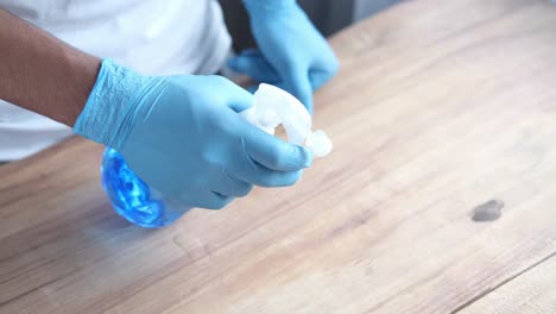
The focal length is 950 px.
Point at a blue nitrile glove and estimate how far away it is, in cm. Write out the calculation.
Position in the image: (188, 136)
Edge pixels: (90, 98), (297, 179)
Apparent size = √((297 − 90)² + (179 − 98)²) = 222 px
Real size ≈ 18.9 cm
Distance = focal length × real size / apparent size = 950 × 18.9 / 222 = 80.9 cm
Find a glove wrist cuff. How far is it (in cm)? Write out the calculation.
Position in the image: (112, 105)
Edge pixels: (96, 140), (127, 69)
Apparent size = √((127 − 96)² + (140 − 69)²) = 77 px
Real size ≈ 6.7 cm
Distance = focal length × real size / apparent size = 950 × 6.7 / 77 = 82.7 cm
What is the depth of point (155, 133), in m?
0.806
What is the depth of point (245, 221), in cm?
86.5
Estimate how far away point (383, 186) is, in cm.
88.7
